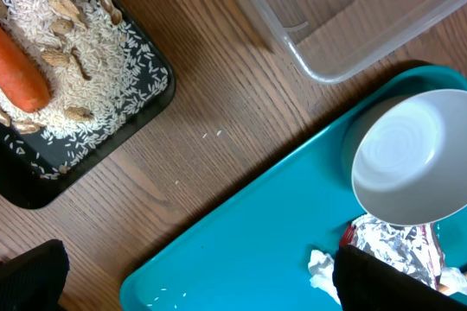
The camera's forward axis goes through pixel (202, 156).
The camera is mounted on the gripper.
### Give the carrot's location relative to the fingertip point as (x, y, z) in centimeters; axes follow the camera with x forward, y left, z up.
(11.9, 13.9, 9.3)

